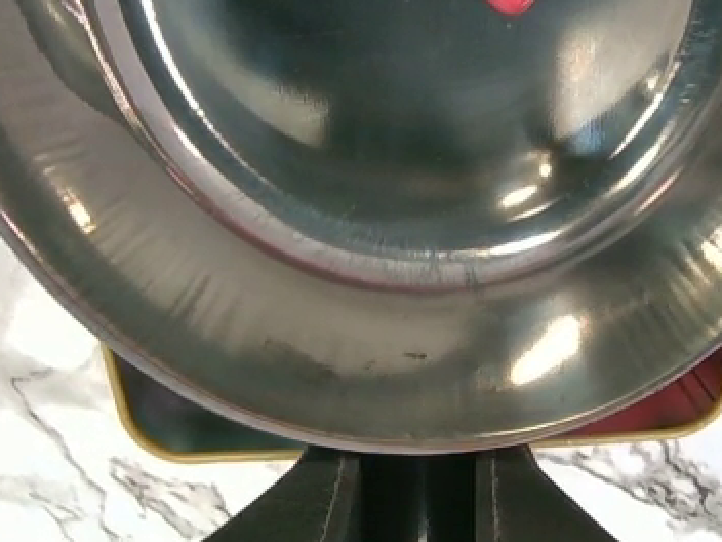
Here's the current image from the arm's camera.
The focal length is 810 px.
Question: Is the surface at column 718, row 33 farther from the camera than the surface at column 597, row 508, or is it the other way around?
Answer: The surface at column 597, row 508

